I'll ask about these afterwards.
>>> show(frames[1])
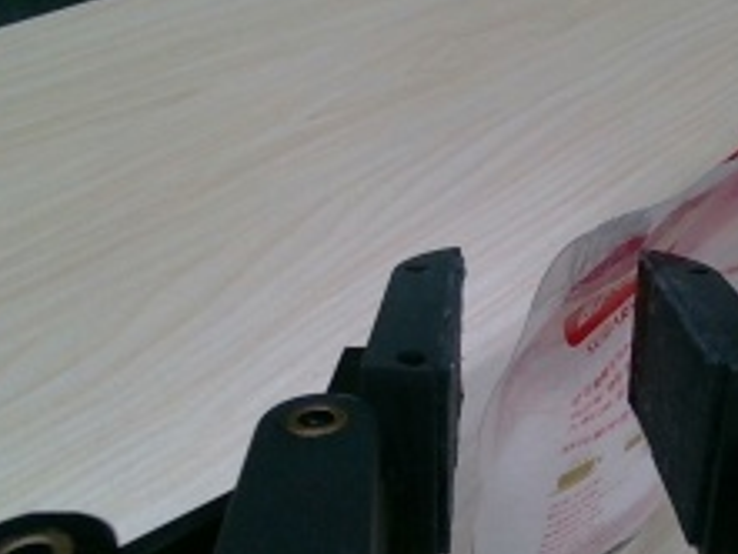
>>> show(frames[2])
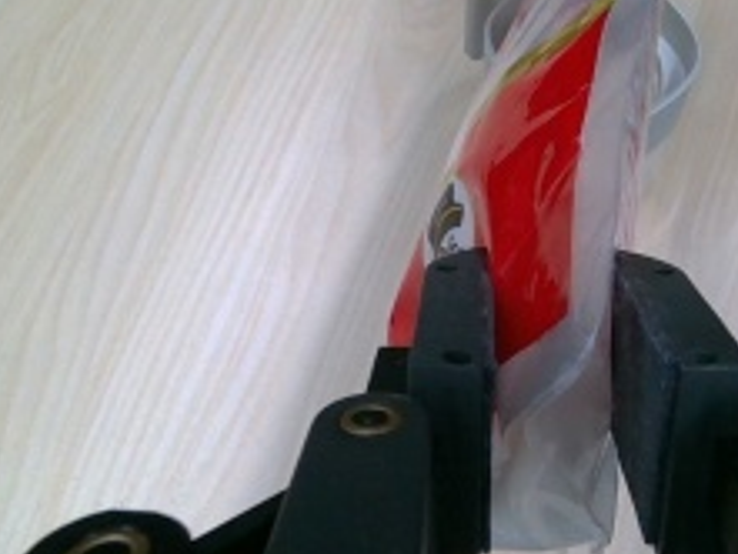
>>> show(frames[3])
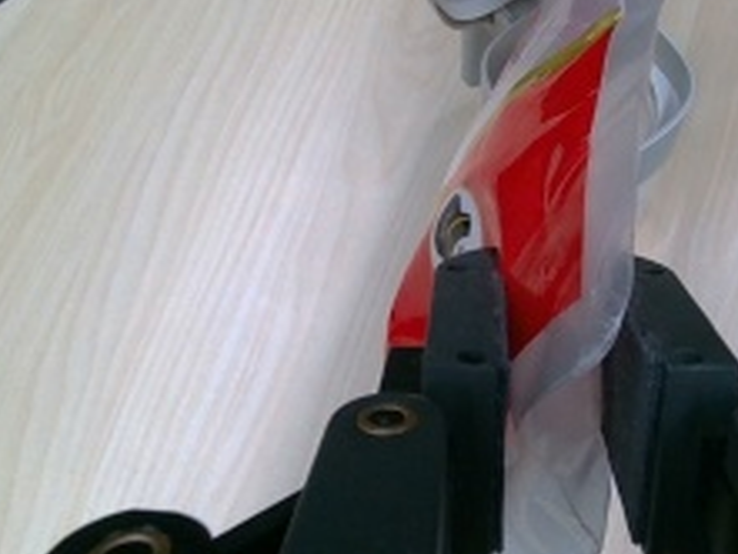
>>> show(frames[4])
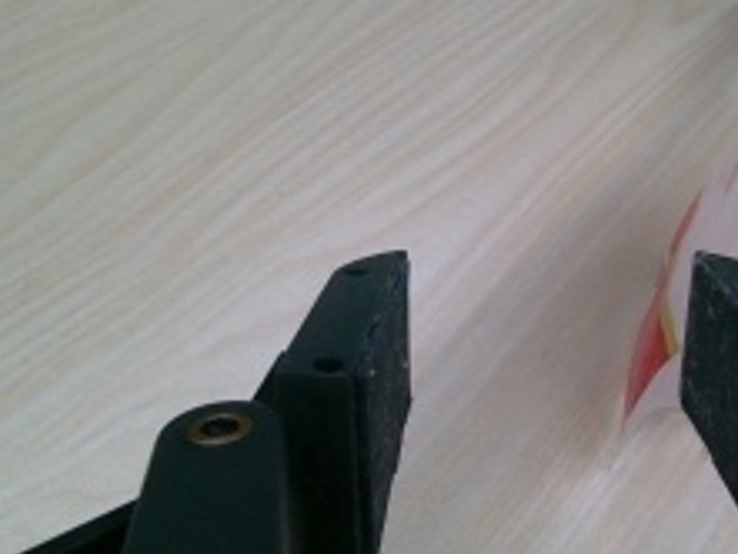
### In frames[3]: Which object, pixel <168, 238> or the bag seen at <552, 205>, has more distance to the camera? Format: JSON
{"value": "pixel <168, 238>"}

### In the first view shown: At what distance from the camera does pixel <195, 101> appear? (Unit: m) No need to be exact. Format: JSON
{"value_m": 0.42}

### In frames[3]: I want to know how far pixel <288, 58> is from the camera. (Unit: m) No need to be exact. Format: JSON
{"value_m": 0.42}

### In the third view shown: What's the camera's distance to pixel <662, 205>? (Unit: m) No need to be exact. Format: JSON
{"value_m": 0.36}

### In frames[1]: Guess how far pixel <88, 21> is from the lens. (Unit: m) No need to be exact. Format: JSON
{"value_m": 0.47}

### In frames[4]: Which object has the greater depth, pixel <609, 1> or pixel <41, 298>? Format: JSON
{"value": "pixel <609, 1>"}

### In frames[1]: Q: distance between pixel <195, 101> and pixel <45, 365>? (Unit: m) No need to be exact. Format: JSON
{"value_m": 0.17}

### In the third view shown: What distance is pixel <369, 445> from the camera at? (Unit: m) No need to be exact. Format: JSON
{"value_m": 0.07}

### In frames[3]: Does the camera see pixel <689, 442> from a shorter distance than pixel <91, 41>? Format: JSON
{"value": true}

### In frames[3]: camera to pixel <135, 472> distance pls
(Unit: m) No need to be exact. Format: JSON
{"value_m": 0.36}

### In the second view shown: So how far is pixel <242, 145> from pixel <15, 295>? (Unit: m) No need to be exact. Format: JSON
{"value_m": 0.13}

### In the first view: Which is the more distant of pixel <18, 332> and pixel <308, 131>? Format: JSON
{"value": "pixel <308, 131>"}

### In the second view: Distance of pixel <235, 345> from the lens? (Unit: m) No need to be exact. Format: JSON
{"value_m": 0.36}

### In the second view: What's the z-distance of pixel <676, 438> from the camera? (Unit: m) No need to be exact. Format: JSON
{"value_m": 0.08}

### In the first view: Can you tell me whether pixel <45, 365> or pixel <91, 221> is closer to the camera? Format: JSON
{"value": "pixel <45, 365>"}

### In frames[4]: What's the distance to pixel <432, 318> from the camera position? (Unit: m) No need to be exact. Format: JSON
{"value_m": 0.24}

